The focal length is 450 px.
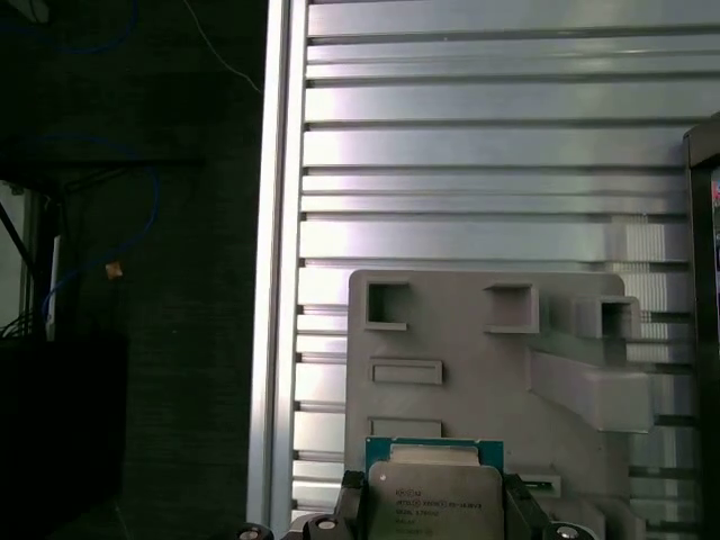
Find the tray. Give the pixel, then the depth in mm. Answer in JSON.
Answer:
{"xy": [484, 360], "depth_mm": 352}

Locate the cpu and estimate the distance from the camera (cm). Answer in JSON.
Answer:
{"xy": [438, 495], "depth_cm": 13.9}

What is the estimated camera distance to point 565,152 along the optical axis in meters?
0.37

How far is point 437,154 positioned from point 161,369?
1070mm

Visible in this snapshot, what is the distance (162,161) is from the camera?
123.7cm

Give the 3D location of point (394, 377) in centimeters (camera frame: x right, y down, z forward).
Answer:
(2.8, 7.9, 35.1)

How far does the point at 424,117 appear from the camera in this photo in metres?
0.38

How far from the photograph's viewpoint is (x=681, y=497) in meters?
0.34

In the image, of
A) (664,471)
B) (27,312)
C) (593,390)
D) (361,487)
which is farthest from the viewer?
(27,312)

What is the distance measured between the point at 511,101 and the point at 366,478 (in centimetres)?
33.8

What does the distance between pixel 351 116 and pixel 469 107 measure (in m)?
0.10

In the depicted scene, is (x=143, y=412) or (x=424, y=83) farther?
(x=143, y=412)

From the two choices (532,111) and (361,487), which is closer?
(361,487)

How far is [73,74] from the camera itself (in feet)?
4.22

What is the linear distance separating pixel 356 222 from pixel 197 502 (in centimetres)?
109.1

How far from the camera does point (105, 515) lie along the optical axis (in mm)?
1170

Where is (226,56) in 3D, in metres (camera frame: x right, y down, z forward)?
(-0.375, -0.624, 1.255)

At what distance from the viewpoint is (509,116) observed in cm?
37.3

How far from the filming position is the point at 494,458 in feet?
0.49
